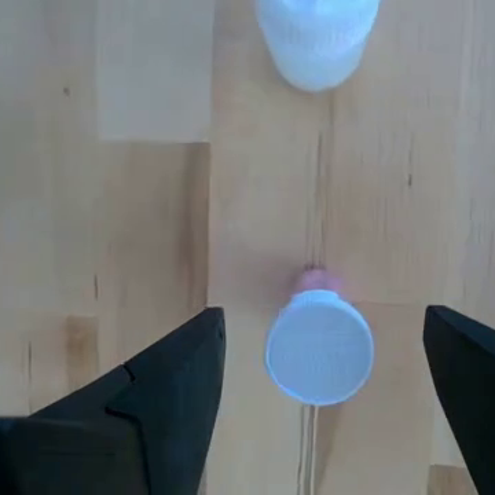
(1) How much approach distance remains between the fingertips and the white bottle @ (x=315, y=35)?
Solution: 2.1 centimetres.
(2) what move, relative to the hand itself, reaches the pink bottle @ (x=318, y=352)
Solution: 0.4 centimetres left; 0.4 centimetres down; 0.5 centimetres back.
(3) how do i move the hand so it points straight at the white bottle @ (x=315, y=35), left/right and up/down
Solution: 0.5 centimetres left; 6.6 centimetres up.
